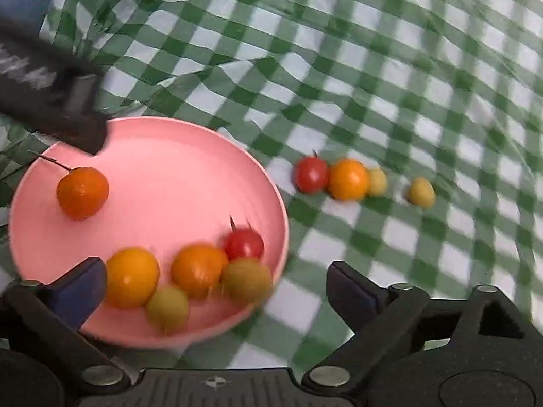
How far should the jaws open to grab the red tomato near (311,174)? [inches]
1.3
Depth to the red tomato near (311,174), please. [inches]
13.1
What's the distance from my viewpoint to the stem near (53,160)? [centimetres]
28.0
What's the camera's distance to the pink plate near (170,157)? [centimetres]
32.5
